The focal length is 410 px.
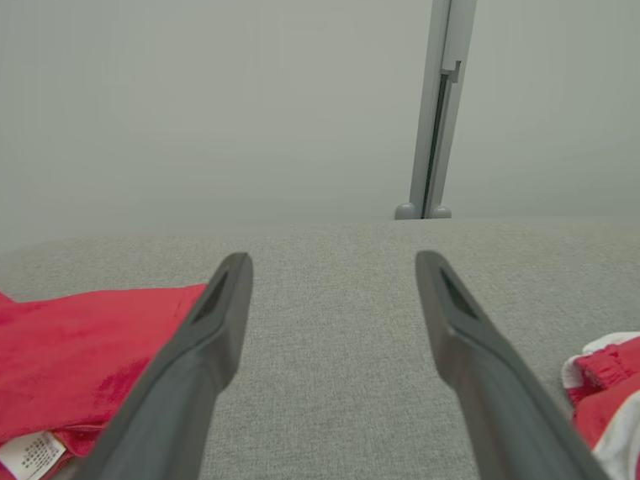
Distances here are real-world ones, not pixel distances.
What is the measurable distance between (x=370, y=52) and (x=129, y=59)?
0.379 meters

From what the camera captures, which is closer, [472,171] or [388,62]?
[388,62]

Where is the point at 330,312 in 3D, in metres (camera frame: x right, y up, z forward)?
(0.008, -0.056, 0.318)

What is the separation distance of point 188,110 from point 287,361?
54.7 cm

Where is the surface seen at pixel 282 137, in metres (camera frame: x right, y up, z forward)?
(-0.063, 0.179, 0.722)

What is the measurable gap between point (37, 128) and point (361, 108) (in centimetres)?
53.9

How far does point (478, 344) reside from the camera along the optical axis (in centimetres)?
7.4

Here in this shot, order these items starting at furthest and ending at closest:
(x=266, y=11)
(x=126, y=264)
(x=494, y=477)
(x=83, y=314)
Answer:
(x=266, y=11), (x=126, y=264), (x=83, y=314), (x=494, y=477)

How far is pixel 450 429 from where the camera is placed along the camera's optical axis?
22.8cm

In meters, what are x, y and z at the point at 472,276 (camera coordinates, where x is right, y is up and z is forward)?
(0.134, -0.032, 0.355)

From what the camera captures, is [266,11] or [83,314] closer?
[83,314]

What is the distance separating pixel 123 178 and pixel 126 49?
0.720ft

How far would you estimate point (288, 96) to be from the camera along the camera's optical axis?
68.8 cm

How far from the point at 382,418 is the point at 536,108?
0.671 meters

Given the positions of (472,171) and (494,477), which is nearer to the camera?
(494,477)

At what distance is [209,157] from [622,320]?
643 millimetres

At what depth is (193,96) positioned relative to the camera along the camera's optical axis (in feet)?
2.230

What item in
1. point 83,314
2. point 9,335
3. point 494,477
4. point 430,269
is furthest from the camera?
point 83,314

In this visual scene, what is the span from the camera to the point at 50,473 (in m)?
0.211

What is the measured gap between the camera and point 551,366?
26.1 centimetres

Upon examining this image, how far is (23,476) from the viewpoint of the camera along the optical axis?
0.666ft

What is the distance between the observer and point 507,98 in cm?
69.0

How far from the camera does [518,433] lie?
59mm
